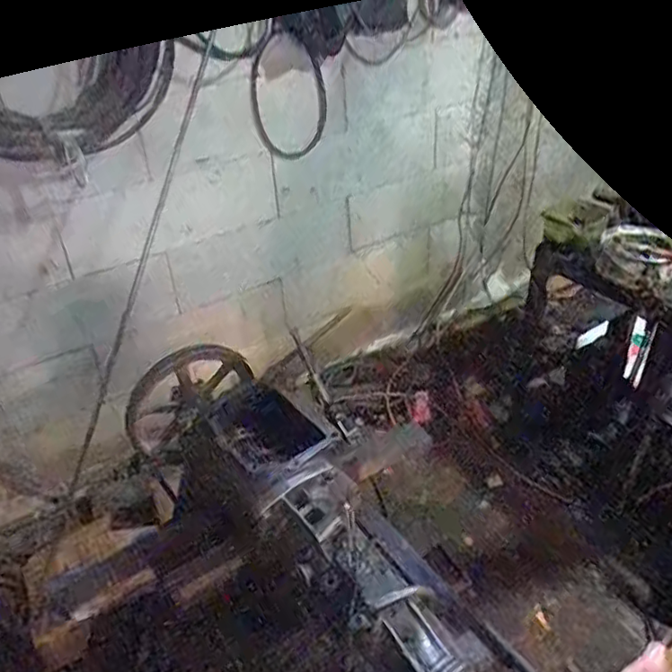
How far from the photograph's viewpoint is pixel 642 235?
143.3 centimetres

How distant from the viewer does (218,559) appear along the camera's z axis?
0.89m

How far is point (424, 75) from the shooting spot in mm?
1814

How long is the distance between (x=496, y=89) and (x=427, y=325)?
805 millimetres

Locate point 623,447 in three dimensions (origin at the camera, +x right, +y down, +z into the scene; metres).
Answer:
(0.730, 0.285, 1.591)

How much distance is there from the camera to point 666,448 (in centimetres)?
151.6

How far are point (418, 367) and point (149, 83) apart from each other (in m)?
1.23

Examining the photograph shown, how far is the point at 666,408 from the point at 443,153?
1.00 metres

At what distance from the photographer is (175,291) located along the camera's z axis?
156.4 centimetres

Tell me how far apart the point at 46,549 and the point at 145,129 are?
1094 mm

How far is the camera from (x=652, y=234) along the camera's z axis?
56.27 inches

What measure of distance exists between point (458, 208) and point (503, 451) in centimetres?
83.1

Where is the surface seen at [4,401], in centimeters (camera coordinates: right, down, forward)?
(-78.5, 15.4, 148.3)

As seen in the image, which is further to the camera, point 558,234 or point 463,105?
point 463,105

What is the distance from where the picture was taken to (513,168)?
211.8cm

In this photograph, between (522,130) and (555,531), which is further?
(522,130)

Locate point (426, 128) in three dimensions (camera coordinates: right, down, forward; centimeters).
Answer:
(27.4, -63.0, 189.6)

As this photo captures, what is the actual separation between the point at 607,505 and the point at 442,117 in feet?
3.96

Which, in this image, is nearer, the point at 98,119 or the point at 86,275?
the point at 98,119

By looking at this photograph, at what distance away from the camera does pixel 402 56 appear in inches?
69.10

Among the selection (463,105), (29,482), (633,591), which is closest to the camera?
(633,591)

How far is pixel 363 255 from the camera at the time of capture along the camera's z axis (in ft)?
6.43

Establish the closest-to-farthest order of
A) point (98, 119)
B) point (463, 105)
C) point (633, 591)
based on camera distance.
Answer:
point (98, 119), point (633, 591), point (463, 105)
